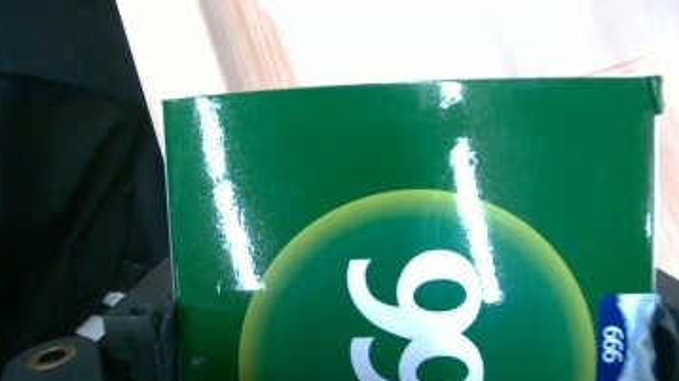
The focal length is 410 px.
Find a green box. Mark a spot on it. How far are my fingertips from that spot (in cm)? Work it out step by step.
Where the fingertips would meet: pixel (390, 251), depth ≈ 11.2 cm
Green box: pixel (412, 220), depth ≈ 6.7 cm
Forward = object depth − fingertip depth = 6.7 − 11.2 = -4.5 cm
Right of the fingertips ≈ 0.0 cm
Down from the fingertips ≈ -0.8 cm
Straight-line distance = √(forward² + right² + down²) = √((-4.5)² + 0.0² + (-0.8)²) = 4.6 cm
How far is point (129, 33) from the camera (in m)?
0.185
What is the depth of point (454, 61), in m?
0.186
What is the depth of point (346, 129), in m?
0.066
